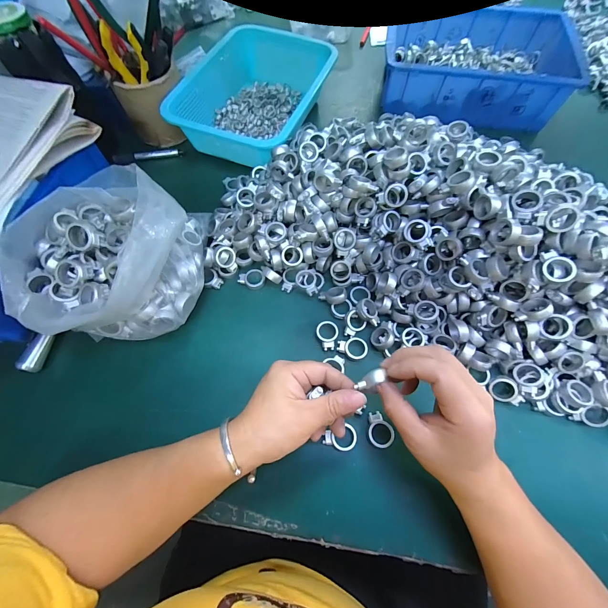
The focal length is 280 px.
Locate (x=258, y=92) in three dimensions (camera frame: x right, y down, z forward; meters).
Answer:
(-0.080, -0.376, 0.507)

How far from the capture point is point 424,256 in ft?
1.07

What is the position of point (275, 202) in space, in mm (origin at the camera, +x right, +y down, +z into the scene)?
(-34, -124, 346)

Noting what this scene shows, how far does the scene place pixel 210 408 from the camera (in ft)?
1.02

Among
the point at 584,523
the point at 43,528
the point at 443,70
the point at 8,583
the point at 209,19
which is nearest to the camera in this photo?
the point at 8,583

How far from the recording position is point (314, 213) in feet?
1.11

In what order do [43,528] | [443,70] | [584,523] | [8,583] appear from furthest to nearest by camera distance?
[443,70] → [584,523] → [43,528] → [8,583]

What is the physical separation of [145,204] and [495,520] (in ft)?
1.23

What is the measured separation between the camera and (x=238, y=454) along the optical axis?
220 mm

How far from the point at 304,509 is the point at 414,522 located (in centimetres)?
10.2

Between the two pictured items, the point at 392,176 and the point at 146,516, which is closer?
the point at 146,516

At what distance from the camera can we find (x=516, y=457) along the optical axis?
0.29 metres

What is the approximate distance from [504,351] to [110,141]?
1.991 ft

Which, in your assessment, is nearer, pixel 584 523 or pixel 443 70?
pixel 584 523

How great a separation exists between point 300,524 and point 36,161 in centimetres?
45.0

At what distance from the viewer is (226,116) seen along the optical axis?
1.558 ft

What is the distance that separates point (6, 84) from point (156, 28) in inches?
7.27

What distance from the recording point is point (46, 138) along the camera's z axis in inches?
11.77

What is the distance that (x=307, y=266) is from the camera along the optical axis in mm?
368

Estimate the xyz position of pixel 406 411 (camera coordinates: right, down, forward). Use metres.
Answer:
(0.080, 0.084, 0.222)

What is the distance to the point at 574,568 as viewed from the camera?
20.7 centimetres

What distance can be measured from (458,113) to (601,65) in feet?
1.05

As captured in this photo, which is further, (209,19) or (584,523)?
(209,19)
